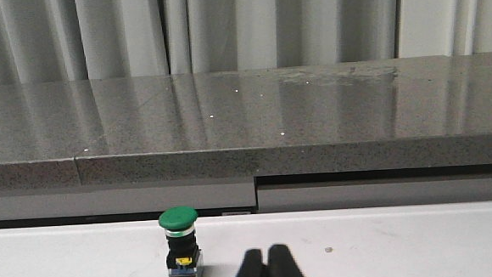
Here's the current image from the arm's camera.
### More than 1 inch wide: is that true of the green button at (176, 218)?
Yes

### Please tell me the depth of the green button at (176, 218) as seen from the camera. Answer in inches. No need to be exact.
16 inches

